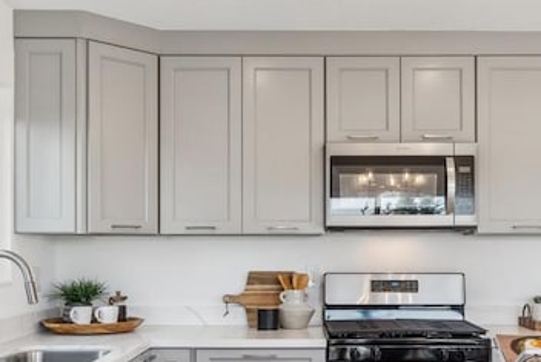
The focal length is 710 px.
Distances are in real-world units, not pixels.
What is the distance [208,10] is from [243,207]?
37.7 inches

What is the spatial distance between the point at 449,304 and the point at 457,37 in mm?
1383

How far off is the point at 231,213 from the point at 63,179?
816mm

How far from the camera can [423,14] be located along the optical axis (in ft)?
11.1

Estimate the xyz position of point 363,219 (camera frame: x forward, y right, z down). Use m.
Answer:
(3.51, 0.46, 0.19)

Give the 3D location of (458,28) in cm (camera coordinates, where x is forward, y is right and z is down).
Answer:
(357, 94, -76)

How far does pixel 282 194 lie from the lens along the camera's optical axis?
3.61 m

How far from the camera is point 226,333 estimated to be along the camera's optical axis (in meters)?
3.46

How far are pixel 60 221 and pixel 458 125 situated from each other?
2.00m

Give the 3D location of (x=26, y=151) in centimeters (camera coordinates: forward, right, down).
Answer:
(341, -114, -13)

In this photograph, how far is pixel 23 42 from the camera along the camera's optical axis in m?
3.43

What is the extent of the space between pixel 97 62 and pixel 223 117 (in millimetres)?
654

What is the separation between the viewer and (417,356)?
3.14 meters

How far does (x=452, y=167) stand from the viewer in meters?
3.49

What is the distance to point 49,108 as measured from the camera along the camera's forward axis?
3416mm

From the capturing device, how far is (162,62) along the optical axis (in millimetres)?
3677

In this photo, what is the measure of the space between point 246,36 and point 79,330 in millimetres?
1657

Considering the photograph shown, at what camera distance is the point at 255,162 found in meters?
3.62
